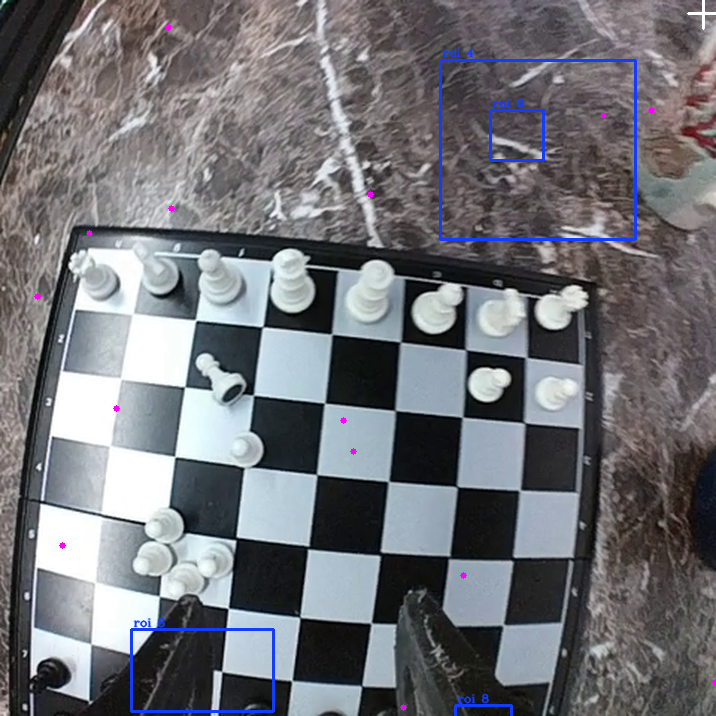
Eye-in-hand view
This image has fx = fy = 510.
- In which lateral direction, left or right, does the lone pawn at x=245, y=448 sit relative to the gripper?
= left
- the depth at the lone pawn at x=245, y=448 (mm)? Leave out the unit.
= 200
